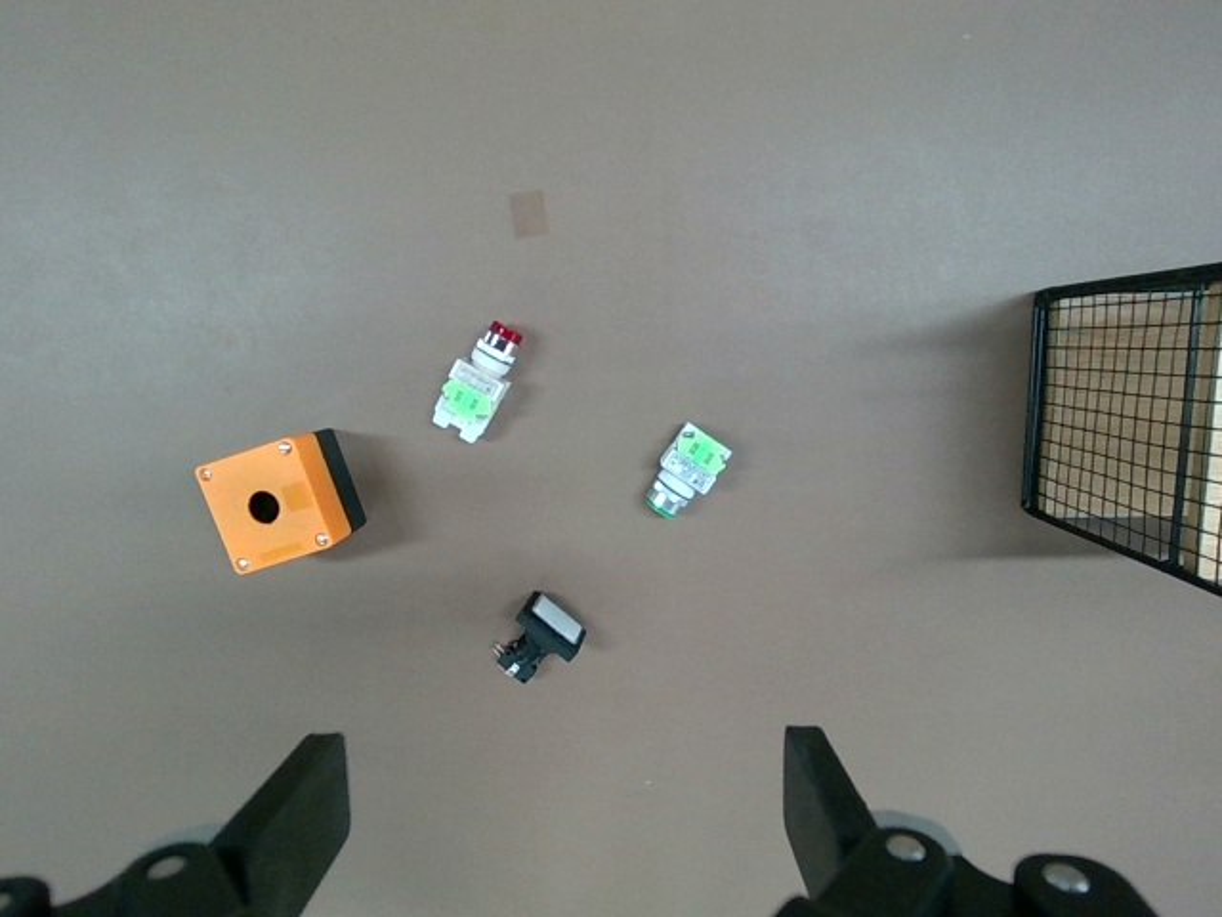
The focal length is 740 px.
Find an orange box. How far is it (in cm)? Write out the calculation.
Pixel: (281, 497)
Edge pixels: (264, 446), (299, 555)
Apparent size = √((299 - 264)² + (555 - 446)²) = 114 px
Actual size ≈ 7.5 cm
Distance = focal length · actual size / apparent size = 740 · 7.5 / 114 = 48.7 cm
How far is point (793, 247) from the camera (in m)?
0.507
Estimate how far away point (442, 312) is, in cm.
52.2
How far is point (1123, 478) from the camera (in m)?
0.461
